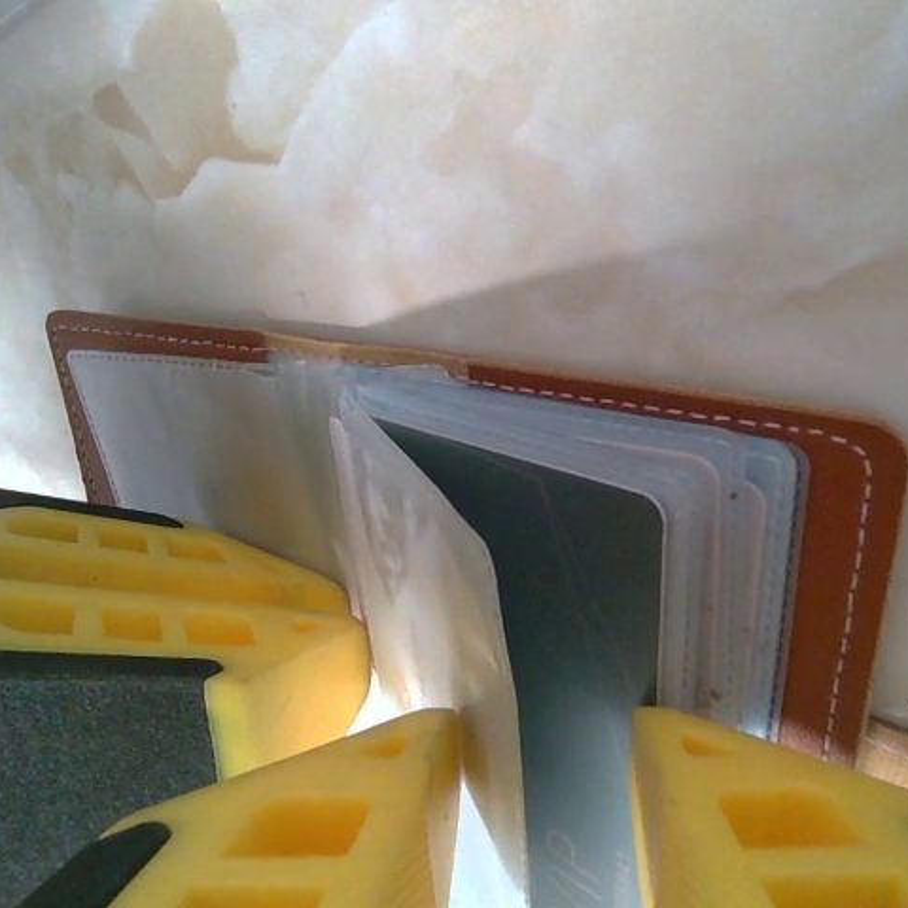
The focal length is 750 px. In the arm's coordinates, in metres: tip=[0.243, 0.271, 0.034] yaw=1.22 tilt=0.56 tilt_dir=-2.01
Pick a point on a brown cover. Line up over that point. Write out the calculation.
Brown cover: pixel (857, 462)
Where the gripper would land: (581, 700)
Error right in the picture ≈ 0.027 m
Error up in the picture ≈ 0.036 m
Picture right, in the arm's axes = (cos(yaw), sin(yaw)) = (cos(1.22), sin(1.22)) = (0.344, 0.939)
Picture up, in the arm's axes = (-sin(yaw), cos(yaw)) = (-0.939, 0.344)
Move = error right × picture right + error up × picture up = 0.027 × (0.344, 0.939) + 0.036 × (-0.939, 0.344) = (-0.025, 0.038) m
Goal = tip + move = (0.243, 0.271) + (-0.025, 0.038) = (0.218, 0.309) m
Length of the move = √((-0.025)² + 0.038²) = 0.045 m
Lined up before the move (within 0.02 m)? 0.045 ≥ 0.02, so no
